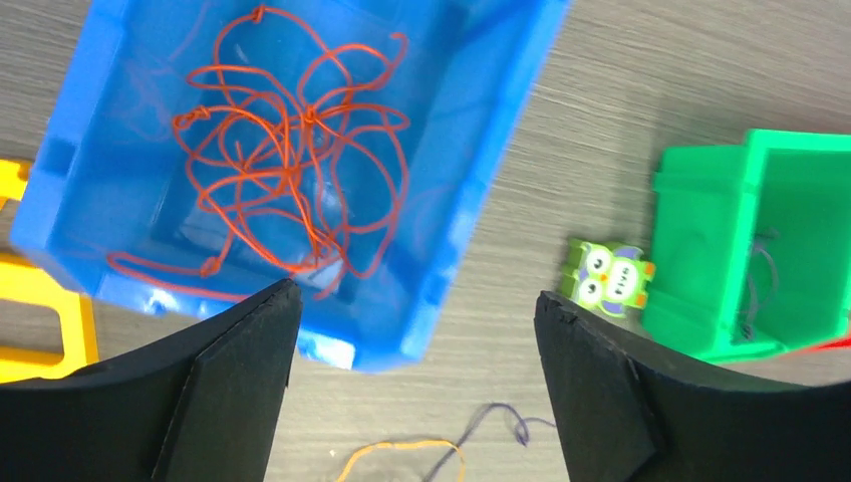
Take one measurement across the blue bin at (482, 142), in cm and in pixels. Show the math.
Physical size ≈ 14.9 cm
Edge pixels: (66, 75), (488, 193)
Size in the image = √((488 − 66)² + (193 − 75)²) = 438 px
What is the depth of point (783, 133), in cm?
25.9
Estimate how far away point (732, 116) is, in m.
0.345
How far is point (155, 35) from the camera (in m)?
0.160
